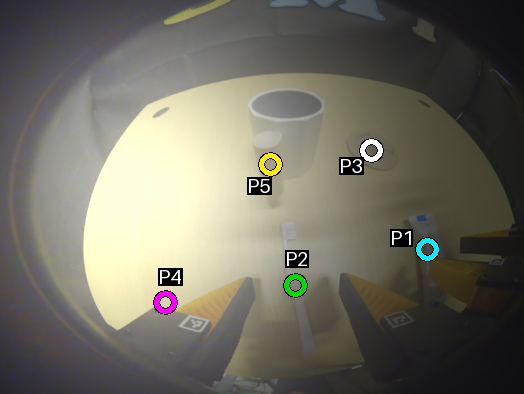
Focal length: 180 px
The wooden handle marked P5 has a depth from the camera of 14.6 centimeters.
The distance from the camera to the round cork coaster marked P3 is 23.8 centimeters.
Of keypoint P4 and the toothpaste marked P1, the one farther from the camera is keypoint P4.
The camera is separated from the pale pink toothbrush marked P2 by 15.9 centimeters.
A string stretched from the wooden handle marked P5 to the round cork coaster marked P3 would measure 20.4 centimeters.
